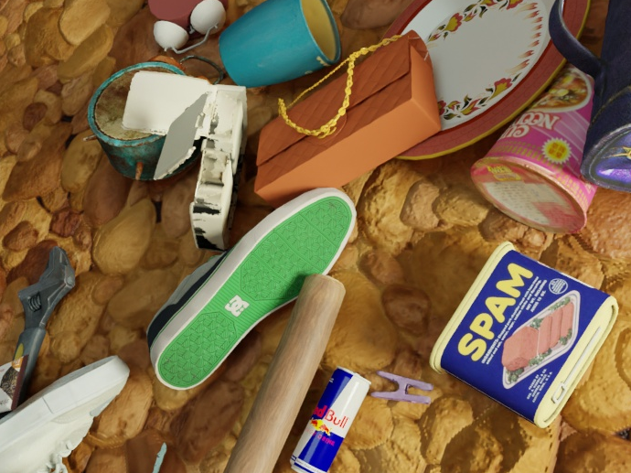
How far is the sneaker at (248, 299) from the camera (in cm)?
77.5
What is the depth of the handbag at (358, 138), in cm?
76.1
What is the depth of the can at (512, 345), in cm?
64.1
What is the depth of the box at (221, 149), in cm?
76.8
